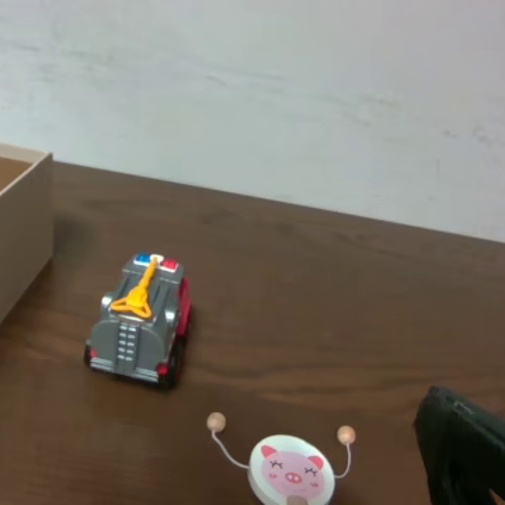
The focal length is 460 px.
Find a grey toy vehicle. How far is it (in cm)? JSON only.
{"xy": [139, 331], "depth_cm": 26.9}
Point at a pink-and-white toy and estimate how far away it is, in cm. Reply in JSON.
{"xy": [292, 476], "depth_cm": 26.0}
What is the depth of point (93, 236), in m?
0.466
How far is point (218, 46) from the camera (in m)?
0.526
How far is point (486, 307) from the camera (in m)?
0.467
